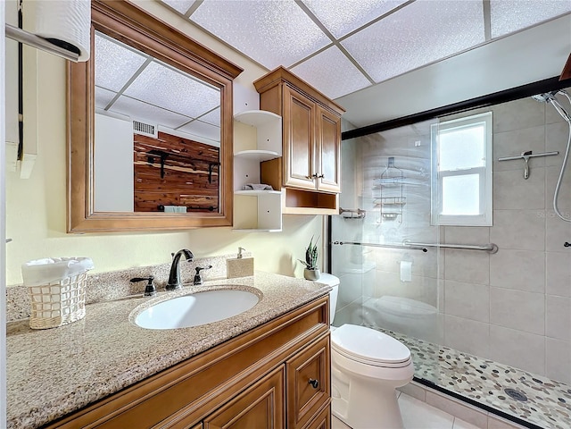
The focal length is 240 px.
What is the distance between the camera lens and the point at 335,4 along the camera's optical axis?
1.09 metres

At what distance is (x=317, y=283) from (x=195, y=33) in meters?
1.37

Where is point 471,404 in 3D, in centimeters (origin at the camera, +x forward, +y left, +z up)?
(148, -114, -116)

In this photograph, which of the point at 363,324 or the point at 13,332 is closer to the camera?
the point at 13,332

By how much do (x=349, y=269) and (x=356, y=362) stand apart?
40.9 inches

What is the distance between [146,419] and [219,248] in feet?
2.67

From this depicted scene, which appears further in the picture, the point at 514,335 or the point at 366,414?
the point at 514,335

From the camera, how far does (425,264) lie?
206 centimetres

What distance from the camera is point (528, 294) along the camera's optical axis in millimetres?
1832

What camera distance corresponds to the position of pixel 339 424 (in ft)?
4.77

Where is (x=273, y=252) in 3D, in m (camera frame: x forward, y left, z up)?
(1.60, 0.08, -0.25)

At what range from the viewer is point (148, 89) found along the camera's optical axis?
1043 millimetres

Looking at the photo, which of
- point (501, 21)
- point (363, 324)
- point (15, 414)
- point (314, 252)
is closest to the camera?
point (15, 414)

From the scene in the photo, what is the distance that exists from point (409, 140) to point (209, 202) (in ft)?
5.71

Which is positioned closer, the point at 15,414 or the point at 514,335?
the point at 15,414

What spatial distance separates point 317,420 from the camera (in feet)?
3.35

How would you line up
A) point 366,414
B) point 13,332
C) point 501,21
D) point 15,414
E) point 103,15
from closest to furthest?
point 15,414 → point 13,332 → point 103,15 → point 501,21 → point 366,414

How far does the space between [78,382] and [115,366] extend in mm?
61

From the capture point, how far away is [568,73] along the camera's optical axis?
1146 mm

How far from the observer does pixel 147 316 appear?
0.86 m

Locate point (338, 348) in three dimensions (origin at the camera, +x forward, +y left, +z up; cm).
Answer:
(142, -31, -78)

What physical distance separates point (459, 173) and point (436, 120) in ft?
1.98

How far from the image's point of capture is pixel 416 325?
6.80ft
